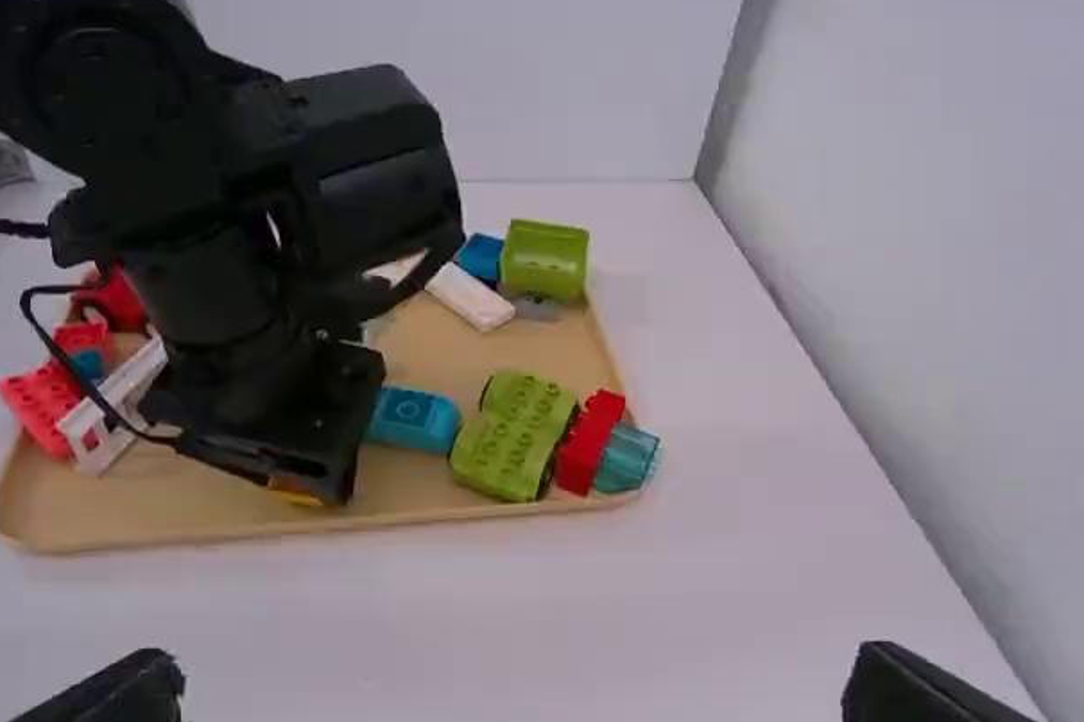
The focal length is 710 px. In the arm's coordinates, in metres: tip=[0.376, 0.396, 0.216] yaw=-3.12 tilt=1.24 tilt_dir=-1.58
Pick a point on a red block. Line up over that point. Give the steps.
Red block: at (592, 443)
Going straight down, the gripper lands: below the picture
Error right in the picture ≈ 0.066 m
Error up in the picture ≈ 0.251 m
Picture right, in the arm's axes = (cos(yaw), sin(yaw)) = (cos(-3.12), sin(-3.12)) = (-1.000, -0.022)
Picture up, in the arm's axes = (-sin(yaw), cos(yaw)) = (0.022, -1.000)
Move = error right · picture right + error up · picture up = 0.066 · (-1.000, -0.022) + 0.251 · (0.022, -1.000) = (-0.060, -0.252) m
Goal = tip + move = (0.376, 0.396) + (-0.060, -0.252) = (0.316, 0.144) m
Distance to move = √((-0.060)² + (-0.252)²) = 0.259 m
Already lined up (within 0.02 m)? 0.259 ≥ 0.02, so no
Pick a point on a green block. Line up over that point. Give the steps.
Green block: at (515, 436)
Going straight down, the gripper lands: below the picture
Error right in the picture ≈ 0.021 m
Error up in the picture ≈ 0.262 m
Picture right, in the arm's axes = (cos(yaw), sin(yaw)) = (cos(-3.12), sin(-3.12)) = (-1.000, -0.022)
Picture up, in the arm's axes = (-sin(yaw), cos(yaw)) = (0.022, -1.000)
Move = error right · picture right + error up · picture up = 0.021 · (-1.000, -0.022) + 0.262 · (0.022, -1.000) = (-0.015, -0.262) m
Goal = tip + move = (0.376, 0.396) + (-0.015, -0.262) = (0.361, 0.134) m
Distance to move = √((-0.015)² + (-0.262)²) = 0.262 m
Already lined up (within 0.02 m)? 0.262 ≥ 0.02, so no
